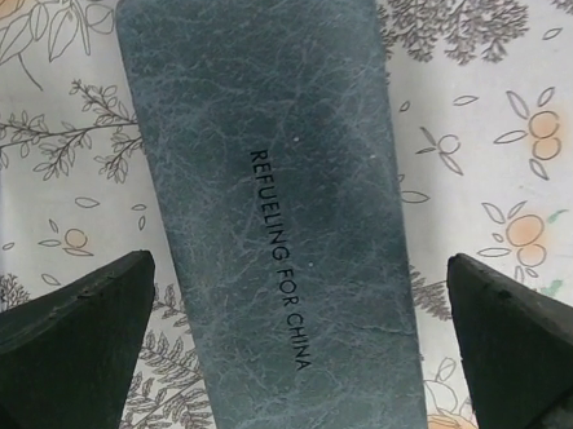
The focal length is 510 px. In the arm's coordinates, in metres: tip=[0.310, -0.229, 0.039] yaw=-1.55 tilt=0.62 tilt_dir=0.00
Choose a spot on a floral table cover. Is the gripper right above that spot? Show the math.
Floral table cover: pixel (549, 8)
Spot straight below the gripper: (298, 262)
Offset right in the picture ≈ 0.077 m
Offset up in the picture ≈ 0.075 m
Picture right, in the arm's axes = (cos(yaw), sin(yaw)) = (cos(-1.55), sin(-1.55)) = (0.021, -1.000)
Picture up, in the arm's axes = (-sin(yaw), cos(yaw)) = (1.000, 0.021)
Move = offset right × picture right + offset up × picture up = 0.077 × (0.021, -1.000) + 0.075 × (1.000, 0.021) = (0.077, -0.075) m
Goal = tip + move = (0.310, -0.229) + (0.077, -0.075) = (0.387, -0.304) m
Length of the move = √(0.077² + (-0.075)²) = 0.107 m
Lined up (within 0.02 m)? 0.107 ≥ 0.02, so no
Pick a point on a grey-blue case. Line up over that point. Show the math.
Grey-blue case: pixel (255, 63)
Spot straight below the gripper: (298, 262)
Offset right in the picture ≈ -0.011 m
Offset up in the picture ≈ 0.057 m
Picture right, in the arm's axes = (cos(yaw), sin(yaw)) = (cos(-1.55), sin(-1.55)) = (0.021, -1.000)
Picture up, in the arm's axes = (-sin(yaw), cos(yaw)) = (1.000, 0.021)
Move = offset right × picture right + offset up × picture up = -0.011 × (0.021, -1.000) + 0.057 × (1.000, 0.021) = (0.057, 0.012) m
Goal = tip + move = (0.310, -0.229) + (0.057, 0.012) = (0.367, -0.217) m
Length of the move = √(0.057² + 0.012²) = 0.058 m
Lined up to begin with (within 0.02 m)? 0.058 ≥ 0.02, so no
